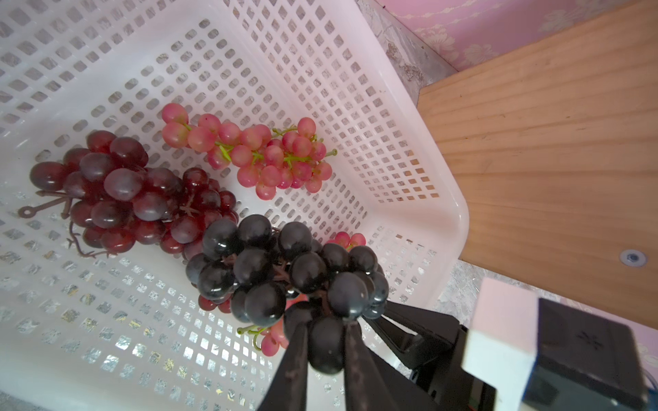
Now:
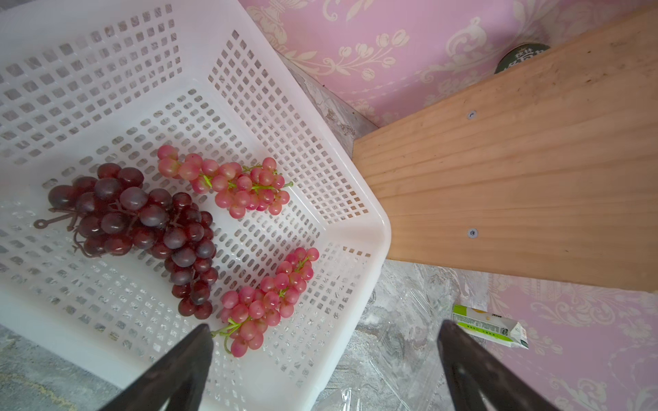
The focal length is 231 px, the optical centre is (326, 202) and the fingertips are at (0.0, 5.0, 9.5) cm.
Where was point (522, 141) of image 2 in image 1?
out of view
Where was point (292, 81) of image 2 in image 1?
[345, 0]
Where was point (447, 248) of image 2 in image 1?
[570, 269]
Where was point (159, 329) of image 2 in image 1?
[188, 329]
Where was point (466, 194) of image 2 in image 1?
[628, 190]
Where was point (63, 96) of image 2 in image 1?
[12, 34]
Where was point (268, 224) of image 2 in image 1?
[305, 202]
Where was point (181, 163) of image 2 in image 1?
[192, 129]
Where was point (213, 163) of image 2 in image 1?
[233, 127]
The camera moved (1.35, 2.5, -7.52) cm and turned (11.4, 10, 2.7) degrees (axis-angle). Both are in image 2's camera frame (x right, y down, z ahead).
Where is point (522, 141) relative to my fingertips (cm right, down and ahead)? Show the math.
Match in image 1: out of view, so can't triangulate
Estimated depth ~ 22.2 cm
Right of the camera ~ 18.9 cm
Down from the camera ~ -5.4 cm
From the fingertips = (right, down, depth) - fingertips = (18.9, -5.4, 22.2) - (0.0, 5.0, 9.5) = (18.9, -10.4, 12.7) cm
Between the fingers? no
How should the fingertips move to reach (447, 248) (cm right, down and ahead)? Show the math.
Match in image 1: (570, 269)
Lens distortion: small
Corrected for the turn = (570, 269) rotated by (-11.4, -10, -2.7) degrees = (513, 298)
Disparity in x = 513 - 447 = 66 px
Pixels from centre = 513 - 326 = 187 px
Depth = (focal length * move right - pixels from centre * move ahead) / disparity = (231 * 1.35 - 187 * (-7.52)) / 66 = (311.85 - (-1406.24)) / 66 = 1718.09 / 66 = 26.0 cm
Right of the camera ~ 13.6 cm
Down from the camera ~ 4.9 cm
From the fingertips = (right, down, depth) - fingertips = (13.6, 4.9, 26.0) - (0.0, 5.0, 9.5) = (13.6, -0.1, 16.5) cm
Between the fingers? no
